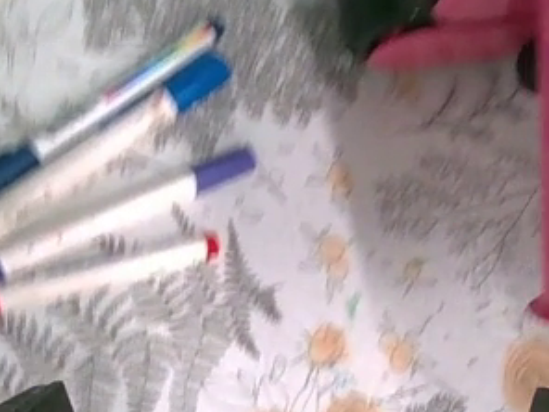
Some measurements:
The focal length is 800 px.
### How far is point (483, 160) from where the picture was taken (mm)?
405 millimeters from the camera.

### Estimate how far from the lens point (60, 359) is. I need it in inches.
Roughly 12.8 inches.

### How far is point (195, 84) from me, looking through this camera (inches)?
13.8 inches, roughly.

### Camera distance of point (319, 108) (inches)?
Maybe 15.0 inches.

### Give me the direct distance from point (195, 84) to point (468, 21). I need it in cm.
Just about 11.6 centimeters.

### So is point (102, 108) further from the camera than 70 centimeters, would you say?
no

